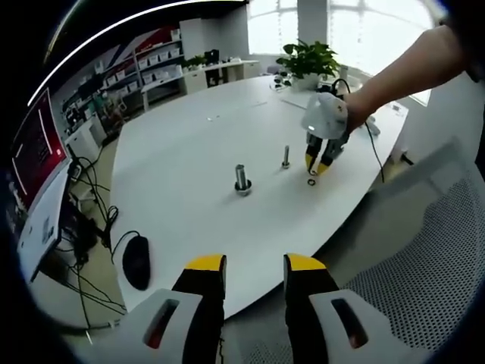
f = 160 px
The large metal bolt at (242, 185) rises 6.6 cm from the work surface.
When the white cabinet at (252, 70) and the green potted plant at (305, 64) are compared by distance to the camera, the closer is the green potted plant.
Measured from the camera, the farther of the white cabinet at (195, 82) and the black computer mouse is the white cabinet.
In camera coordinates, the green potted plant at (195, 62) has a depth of 244.8 cm.
